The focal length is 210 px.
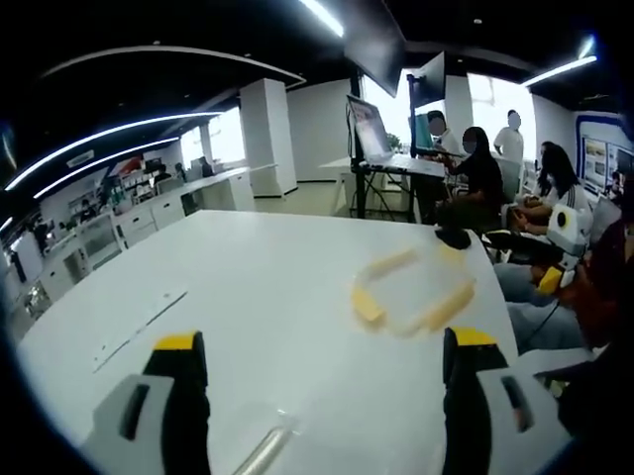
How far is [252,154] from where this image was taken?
4.037 meters

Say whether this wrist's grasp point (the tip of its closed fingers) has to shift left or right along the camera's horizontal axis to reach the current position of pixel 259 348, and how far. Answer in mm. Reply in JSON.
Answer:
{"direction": "left", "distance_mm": 79}

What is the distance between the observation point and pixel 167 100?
257.4 centimetres

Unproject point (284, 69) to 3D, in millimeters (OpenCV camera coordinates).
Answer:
(-713, -3273, 3079)

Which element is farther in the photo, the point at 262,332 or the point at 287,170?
the point at 287,170

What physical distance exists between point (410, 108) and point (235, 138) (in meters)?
4.903

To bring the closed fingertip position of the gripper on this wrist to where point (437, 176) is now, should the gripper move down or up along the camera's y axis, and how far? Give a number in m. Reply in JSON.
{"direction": "up", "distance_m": 0.216}

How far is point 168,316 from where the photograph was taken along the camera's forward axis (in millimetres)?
287

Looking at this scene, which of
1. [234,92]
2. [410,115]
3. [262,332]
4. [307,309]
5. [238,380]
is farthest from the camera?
[234,92]

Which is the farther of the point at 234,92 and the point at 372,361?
the point at 234,92

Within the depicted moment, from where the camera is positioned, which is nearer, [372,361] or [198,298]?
[372,361]

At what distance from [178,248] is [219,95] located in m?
4.800

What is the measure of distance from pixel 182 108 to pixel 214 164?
181.8 centimetres

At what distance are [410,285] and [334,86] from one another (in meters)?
5.158

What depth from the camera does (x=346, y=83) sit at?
3.875 metres

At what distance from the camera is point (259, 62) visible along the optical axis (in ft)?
7.843

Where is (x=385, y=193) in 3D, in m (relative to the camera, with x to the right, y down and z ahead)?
(1.158, -0.767, 3.554)

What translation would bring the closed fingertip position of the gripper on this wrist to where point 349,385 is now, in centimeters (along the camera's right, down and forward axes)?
(3.3, 11.2, 5.8)

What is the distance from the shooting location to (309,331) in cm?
26.3

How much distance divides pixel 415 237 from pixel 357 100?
501mm

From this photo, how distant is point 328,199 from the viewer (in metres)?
3.645

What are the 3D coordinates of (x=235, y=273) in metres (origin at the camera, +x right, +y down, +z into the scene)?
(-0.181, 0.079, 0.408)

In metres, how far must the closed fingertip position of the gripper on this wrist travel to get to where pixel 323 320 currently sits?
0.169

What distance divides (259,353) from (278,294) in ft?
0.402

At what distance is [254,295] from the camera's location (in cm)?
34.1

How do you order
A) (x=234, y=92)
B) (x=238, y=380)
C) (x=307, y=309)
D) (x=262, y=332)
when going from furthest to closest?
(x=234, y=92)
(x=307, y=309)
(x=262, y=332)
(x=238, y=380)

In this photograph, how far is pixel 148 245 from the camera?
0.616 m
